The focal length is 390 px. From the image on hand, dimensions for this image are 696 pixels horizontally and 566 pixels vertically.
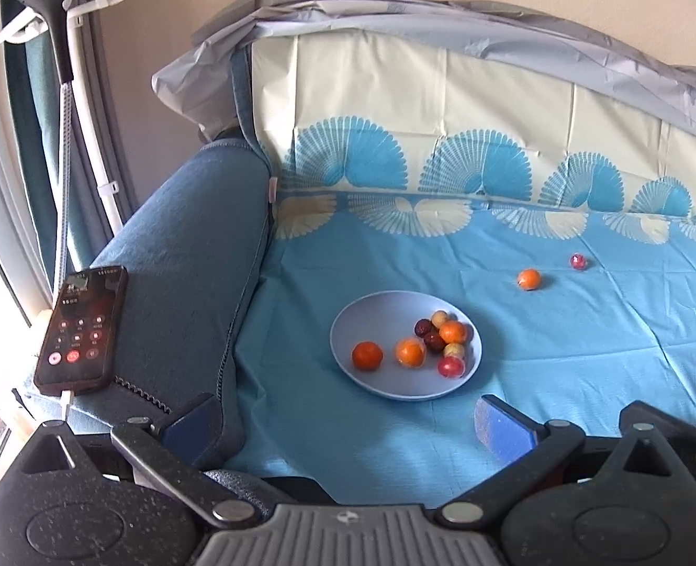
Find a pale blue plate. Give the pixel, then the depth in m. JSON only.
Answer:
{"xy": [361, 320], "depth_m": 0.535}

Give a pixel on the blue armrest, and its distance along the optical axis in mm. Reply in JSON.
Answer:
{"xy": [178, 267], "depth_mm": 414}

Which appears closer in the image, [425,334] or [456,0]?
[425,334]

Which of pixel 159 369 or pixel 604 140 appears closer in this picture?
pixel 159 369

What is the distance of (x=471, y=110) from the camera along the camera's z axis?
0.744 m

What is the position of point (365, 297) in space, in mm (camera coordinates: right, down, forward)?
(24, 21, 556)

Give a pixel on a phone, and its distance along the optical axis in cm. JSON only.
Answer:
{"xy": [82, 329], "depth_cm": 29.1}

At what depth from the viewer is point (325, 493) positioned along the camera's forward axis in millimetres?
334

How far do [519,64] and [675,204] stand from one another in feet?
2.038

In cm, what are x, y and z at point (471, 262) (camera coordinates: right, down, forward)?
(22.1, -3.9, 67.5)

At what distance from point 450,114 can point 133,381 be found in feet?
2.463

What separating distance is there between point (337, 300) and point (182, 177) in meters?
0.342

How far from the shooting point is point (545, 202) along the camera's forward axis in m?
0.830

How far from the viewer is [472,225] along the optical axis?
2.545 feet

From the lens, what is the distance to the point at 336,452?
382mm

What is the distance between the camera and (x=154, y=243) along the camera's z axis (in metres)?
0.427

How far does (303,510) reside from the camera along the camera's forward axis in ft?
0.192

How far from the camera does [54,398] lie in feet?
0.783

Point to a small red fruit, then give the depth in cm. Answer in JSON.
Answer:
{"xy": [578, 261], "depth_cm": 64.2}

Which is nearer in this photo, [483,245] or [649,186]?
[483,245]

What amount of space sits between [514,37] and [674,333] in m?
0.663
